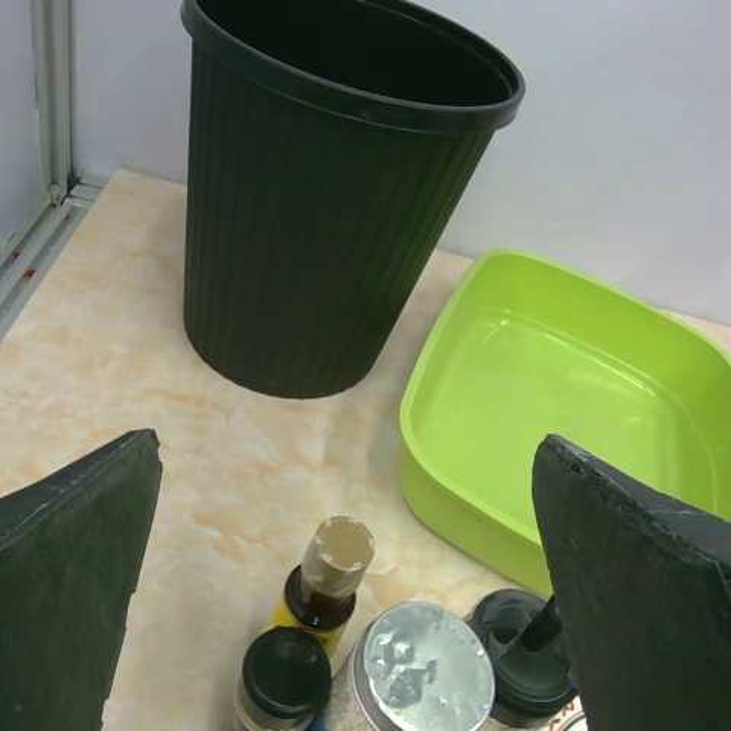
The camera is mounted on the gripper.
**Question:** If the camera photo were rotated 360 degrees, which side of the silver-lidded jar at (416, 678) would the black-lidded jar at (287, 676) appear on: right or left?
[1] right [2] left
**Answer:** 2

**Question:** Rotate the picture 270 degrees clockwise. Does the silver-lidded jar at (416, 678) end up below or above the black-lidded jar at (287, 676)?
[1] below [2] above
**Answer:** 2

